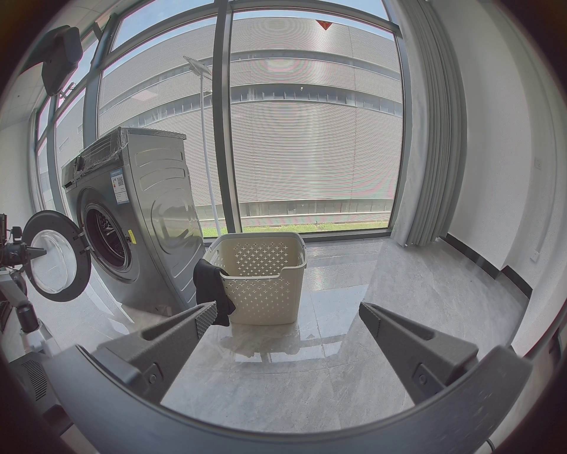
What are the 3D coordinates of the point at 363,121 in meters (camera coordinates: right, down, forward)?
(0.626, -0.826, 0.972)

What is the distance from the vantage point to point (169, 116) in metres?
0.81

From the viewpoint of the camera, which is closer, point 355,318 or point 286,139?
point 355,318

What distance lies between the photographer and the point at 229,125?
0.92 m

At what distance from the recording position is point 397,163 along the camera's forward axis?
1.13m

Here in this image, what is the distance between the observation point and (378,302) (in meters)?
0.69

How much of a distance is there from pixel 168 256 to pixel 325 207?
3.731ft

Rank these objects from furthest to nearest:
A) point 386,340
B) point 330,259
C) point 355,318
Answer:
point 330,259, point 355,318, point 386,340

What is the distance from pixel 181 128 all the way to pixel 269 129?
65.6 cm

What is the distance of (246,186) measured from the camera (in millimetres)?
1137

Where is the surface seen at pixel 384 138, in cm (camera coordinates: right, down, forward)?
(84.2, -73.7, 103.3)

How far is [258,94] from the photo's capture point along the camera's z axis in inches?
33.74

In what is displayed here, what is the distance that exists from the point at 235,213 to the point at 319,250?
2.339 ft

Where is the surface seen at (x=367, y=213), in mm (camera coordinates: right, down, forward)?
(781, -119, 1322)

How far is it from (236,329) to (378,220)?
147.5 centimetres

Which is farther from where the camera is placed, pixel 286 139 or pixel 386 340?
pixel 286 139

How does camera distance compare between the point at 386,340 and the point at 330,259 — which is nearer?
the point at 386,340

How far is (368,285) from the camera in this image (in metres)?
0.81

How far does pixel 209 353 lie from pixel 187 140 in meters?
1.31

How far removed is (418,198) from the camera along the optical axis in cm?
92.9

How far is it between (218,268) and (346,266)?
84.0cm

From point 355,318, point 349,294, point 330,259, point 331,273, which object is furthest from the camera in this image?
point 330,259

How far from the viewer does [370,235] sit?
1.33 metres
